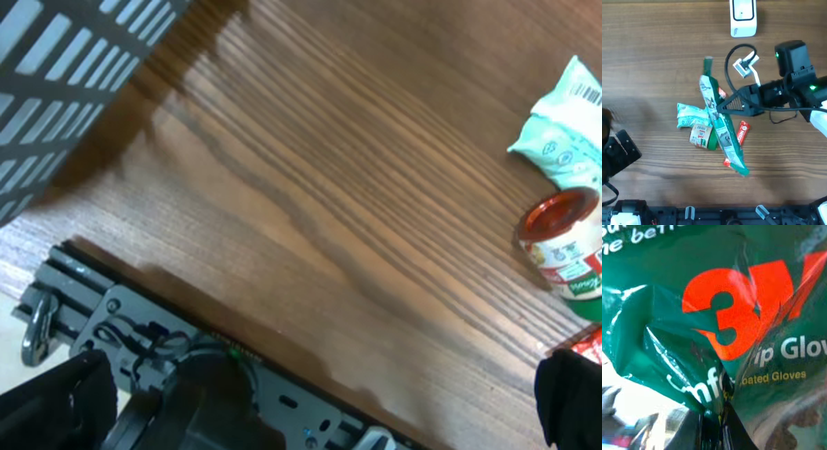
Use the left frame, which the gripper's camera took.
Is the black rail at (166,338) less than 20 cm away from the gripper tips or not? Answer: no
